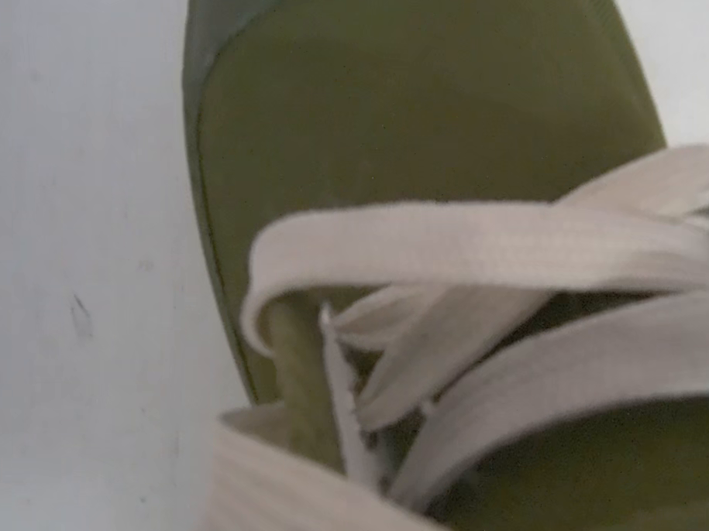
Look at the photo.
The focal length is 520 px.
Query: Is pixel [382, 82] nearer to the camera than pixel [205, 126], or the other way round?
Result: pixel [382, 82]
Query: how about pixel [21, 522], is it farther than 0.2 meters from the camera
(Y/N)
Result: N
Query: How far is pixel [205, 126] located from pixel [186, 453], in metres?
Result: 0.07
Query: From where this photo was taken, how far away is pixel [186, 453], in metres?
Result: 0.13
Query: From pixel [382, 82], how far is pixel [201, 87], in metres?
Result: 0.05
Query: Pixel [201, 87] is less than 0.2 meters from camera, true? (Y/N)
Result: Y
